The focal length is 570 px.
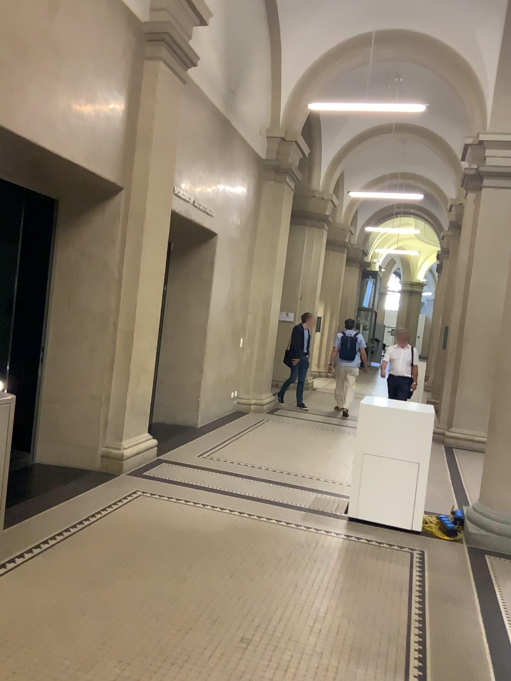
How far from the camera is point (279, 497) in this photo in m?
4.95

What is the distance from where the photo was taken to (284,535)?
4.24m

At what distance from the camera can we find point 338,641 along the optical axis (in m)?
2.88

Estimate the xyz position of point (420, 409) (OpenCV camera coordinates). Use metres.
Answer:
(1.37, 0.63, 4.68)

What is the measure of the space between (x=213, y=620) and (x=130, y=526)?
50.3 inches

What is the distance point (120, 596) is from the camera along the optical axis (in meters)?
3.07

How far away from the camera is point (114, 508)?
4348mm

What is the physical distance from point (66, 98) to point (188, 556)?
3.50 m

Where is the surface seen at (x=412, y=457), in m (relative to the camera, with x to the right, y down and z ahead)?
(1.29, 1.02, 4.63)

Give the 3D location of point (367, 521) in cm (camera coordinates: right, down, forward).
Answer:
(92, 155, 464)

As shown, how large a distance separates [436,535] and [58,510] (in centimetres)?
294

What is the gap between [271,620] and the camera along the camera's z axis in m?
3.01

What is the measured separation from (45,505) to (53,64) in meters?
3.27

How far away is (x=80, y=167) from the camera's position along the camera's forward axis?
466 cm

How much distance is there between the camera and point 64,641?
8.61 ft

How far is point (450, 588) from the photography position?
3.60 metres

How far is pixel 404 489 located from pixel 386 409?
669 mm
